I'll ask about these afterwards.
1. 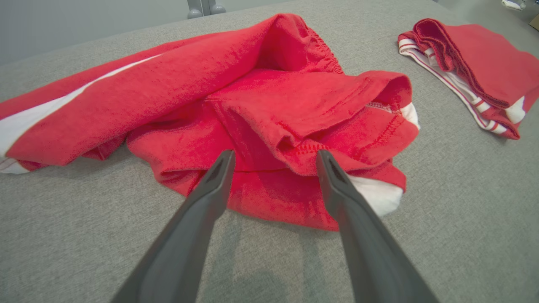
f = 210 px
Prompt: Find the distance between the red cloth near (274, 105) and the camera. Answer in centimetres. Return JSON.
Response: {"result_cm": 13.3}

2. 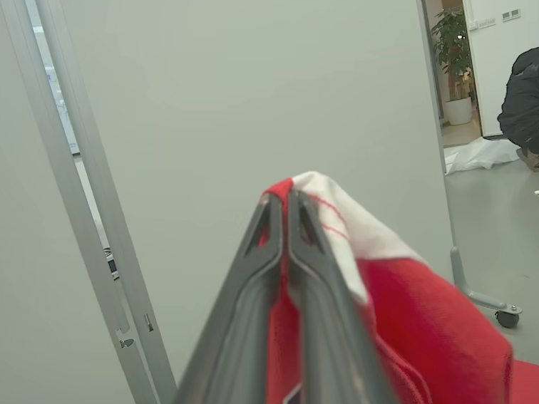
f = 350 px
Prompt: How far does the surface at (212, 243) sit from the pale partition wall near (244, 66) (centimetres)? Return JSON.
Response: {"result_cm": 36.5}

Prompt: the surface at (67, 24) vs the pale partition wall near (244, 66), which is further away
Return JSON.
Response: {"result": "pale partition wall near (244, 66)"}

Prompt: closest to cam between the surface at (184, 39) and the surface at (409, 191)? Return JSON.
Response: {"result": "surface at (184, 39)"}

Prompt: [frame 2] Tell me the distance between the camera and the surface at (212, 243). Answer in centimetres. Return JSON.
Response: {"result_cm": 70.5}

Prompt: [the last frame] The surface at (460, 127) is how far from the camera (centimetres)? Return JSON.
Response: {"result_cm": 380.4}

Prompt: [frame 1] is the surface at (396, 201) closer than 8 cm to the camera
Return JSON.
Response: {"result": false}

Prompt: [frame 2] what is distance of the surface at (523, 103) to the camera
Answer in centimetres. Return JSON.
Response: {"result_cm": 258.1}

